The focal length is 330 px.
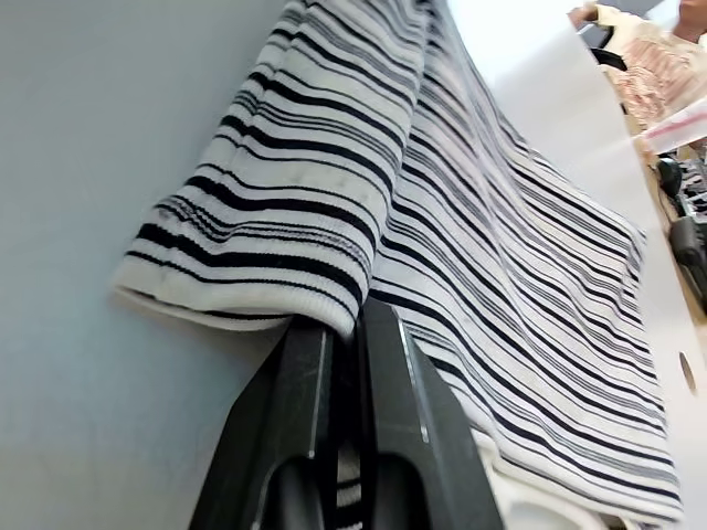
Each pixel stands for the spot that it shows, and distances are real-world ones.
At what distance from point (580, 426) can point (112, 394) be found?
0.654 ft

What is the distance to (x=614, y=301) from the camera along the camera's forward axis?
24.1 centimetres

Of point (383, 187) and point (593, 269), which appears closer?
point (383, 187)

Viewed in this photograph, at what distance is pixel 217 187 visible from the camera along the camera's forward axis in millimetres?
92

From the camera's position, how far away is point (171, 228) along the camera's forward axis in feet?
0.275

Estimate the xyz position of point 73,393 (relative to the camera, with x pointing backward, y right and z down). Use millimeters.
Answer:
(-72, -60, 23)

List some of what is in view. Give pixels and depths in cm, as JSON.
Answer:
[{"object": "hem", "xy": [255, 271], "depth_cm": 8.2}]

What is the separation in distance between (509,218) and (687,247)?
53.5 centimetres

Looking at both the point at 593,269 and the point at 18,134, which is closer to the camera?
the point at 18,134

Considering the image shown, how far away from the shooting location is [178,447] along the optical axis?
0.079 m

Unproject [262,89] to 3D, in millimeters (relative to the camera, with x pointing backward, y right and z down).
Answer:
(-110, -29, -64)

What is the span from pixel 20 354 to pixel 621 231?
0.346m

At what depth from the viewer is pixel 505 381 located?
5.79 inches

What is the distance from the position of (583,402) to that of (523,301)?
63 mm

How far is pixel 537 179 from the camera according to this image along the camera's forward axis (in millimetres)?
238

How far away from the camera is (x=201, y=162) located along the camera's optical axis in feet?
0.304

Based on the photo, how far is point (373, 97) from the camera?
11.9cm
